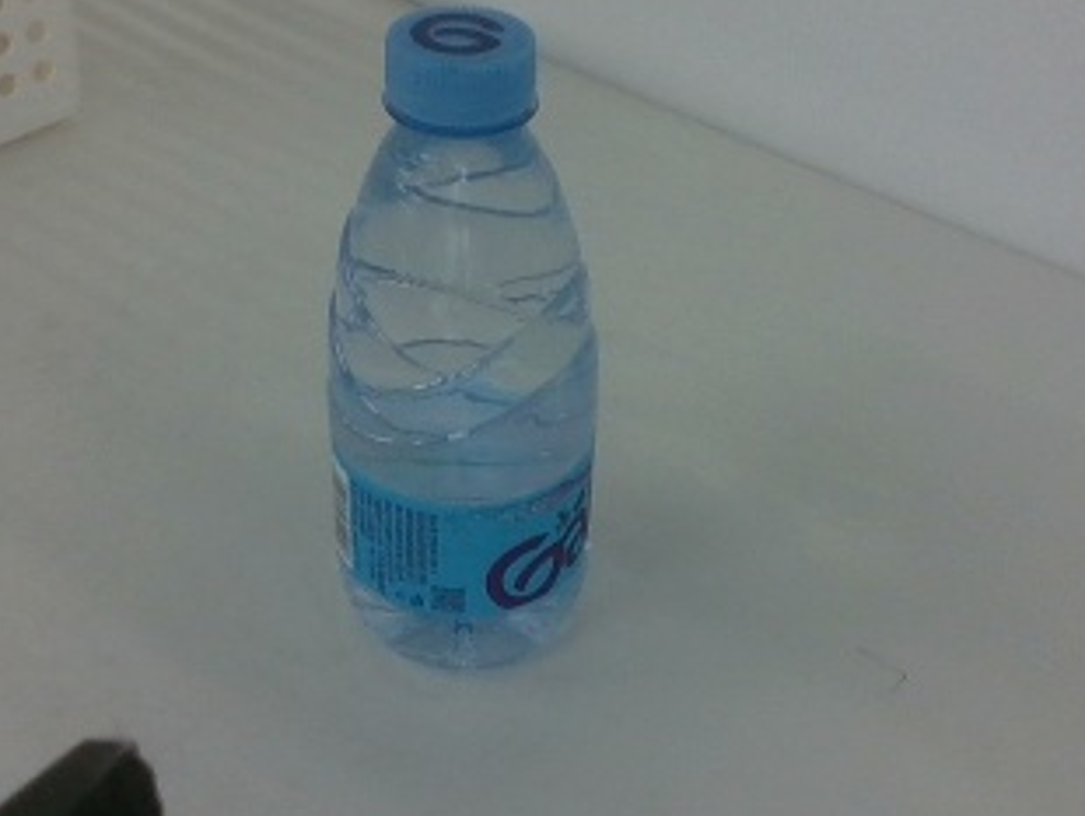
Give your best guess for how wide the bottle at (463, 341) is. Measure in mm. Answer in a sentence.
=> A gripper closing on the bottle at (463, 341) needs an opening of about 60 mm.
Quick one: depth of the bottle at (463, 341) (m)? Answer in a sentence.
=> In camera coordinates, the bottle at (463, 341) has a depth of 0.343 m.
